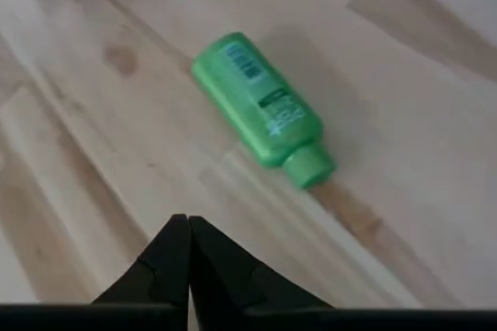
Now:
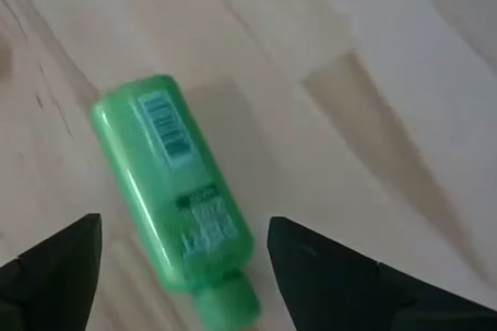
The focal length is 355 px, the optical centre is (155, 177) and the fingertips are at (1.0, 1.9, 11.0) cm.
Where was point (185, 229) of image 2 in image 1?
[267, 119]
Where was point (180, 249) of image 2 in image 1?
[265, 132]
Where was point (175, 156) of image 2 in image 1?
[252, 77]
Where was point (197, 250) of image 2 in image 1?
[277, 129]
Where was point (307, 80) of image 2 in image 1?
[352, 3]
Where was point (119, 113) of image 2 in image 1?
[209, 63]
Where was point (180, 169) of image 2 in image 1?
[257, 84]
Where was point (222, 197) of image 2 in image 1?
[290, 95]
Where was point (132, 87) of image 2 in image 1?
[215, 46]
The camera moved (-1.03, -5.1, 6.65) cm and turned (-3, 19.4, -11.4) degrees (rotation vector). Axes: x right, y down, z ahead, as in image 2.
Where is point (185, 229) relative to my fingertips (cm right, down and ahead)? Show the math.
Match in image 1: (267, 119)
Lens distortion: small
With the camera's turn undone = (267, 119) rotated by (3, -19.4, 11.4) degrees = (155, 114)
Disparity in y = 114 - 229 = -115 px
Pixels from centre = 114 - 177 = -63 px
Depth = (focal length × move down - pixels from centre × move ahead) / disparity = (355 × (-5.1) - (-63) × 6.65) / (-115) = (-1810.5 - (-418.95)) / (-115) = -1391.55 / (-115) = 12.1 cm
Right of the camera = (x - centre x) × depth / focal length = (185 - 155) × 12.1 / 355 = 1.0 cm
Down from the camera = (y - centre y) × depth / focal length = (229 - 177) × 12.1 / 355 = 1.8 cm
From the fingertips = (right, down, depth) - fingertips = (1.0, 1.8, 12.1) - (1.0, 1.9, 11.0) = (0.0, -0.1, 1.1) cm
Between the fingers? maybe
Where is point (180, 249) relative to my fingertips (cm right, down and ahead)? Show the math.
Match in image 1: (265, 132)
Lens distortion: small
With the camera's turn undone = (265, 132) rotated by (3, -19.4, 11.4) degrees = (151, 126)
Disparity in y = 126 - 249 = -123 px
Pixels from centre = 126 - 177 = -51 px
Depth = (focal length × move down - pixels from centre × move ahead) / disparity = (355 × (-5.1) - (-51) × 6.65) / (-123) = (-1810.5 - (-339.15)) / (-123) = -1471.35 / (-123) = 12.0 cm
Right of the camera = (x - centre x) × depth / focal length = (180 - 155) × 12.0 / 355 = 0.8 cm
Down from the camera = (y - centre y) × depth / focal length = (249 - 177) × 12.0 / 355 = 2.4 cm
From the fingertips = (right, down, depth) - fingertips = (0.8, 2.4, 12.0) - (1.0, 1.9, 11.0) = (-0.2, 0.5, 1.0) cm
Between the fingers? maybe
